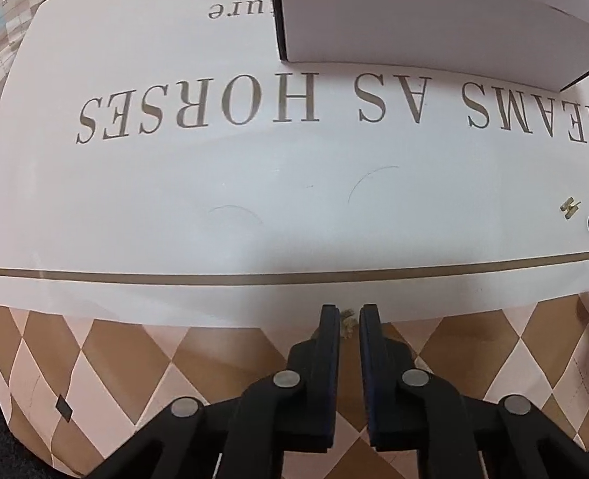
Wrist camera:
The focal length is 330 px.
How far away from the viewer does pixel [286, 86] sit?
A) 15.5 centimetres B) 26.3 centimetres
A)
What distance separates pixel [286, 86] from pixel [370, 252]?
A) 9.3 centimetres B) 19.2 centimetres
A)
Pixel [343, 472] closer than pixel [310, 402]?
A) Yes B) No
B)
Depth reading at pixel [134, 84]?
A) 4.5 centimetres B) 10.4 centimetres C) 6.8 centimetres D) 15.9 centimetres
D)
